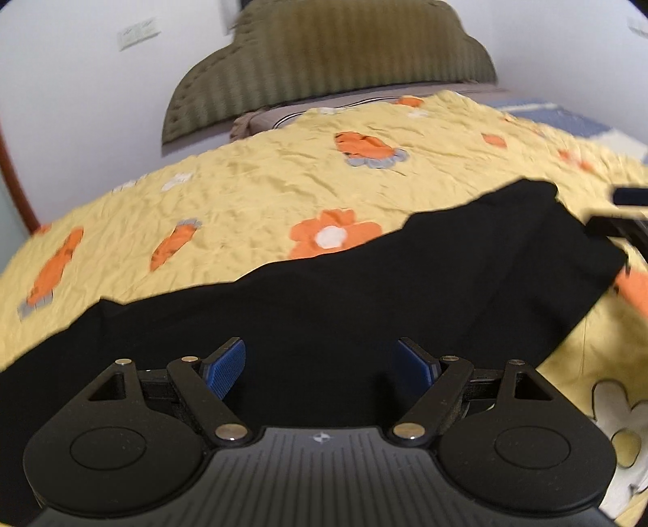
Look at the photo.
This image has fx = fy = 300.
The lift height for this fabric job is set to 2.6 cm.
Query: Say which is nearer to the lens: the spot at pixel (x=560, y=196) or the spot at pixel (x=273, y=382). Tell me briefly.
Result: Should be the spot at pixel (x=273, y=382).
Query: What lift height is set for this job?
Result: The lift height is set to 2.6 cm.
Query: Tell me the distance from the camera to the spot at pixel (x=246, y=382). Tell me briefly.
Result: About 18.5 cm from the camera.
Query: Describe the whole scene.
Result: A bed with a patterned yellow cover stands against a pale wall, with a curved, padded headboard at the far end. A piece of black fabric lies across the bed. Dark gripper parts fill the bottom of the view, and another dark object pokes in from the right edge.
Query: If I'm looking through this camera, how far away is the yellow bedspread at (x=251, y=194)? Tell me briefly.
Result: 40.2 cm or so.
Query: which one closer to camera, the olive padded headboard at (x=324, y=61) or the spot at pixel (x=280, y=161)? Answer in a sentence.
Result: That's the spot at pixel (x=280, y=161).
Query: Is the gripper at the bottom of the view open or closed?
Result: It's open.
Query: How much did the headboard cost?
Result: The photo doesn't show what the headboard cost, so I can't tell.
